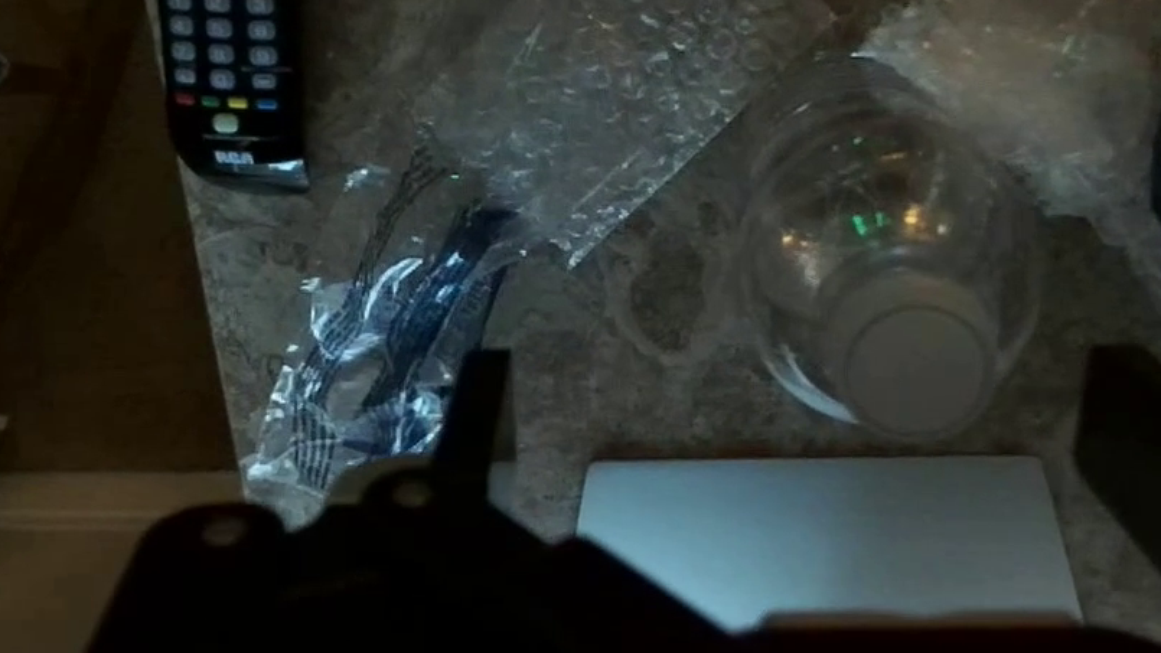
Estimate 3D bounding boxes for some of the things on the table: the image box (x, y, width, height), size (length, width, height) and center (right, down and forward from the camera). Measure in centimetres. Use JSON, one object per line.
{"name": "clear plastic cup", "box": [737, 59, 304, 379], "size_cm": [6.3, 5.1, 19.8], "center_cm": [7.1, -4.1, 26.5]}

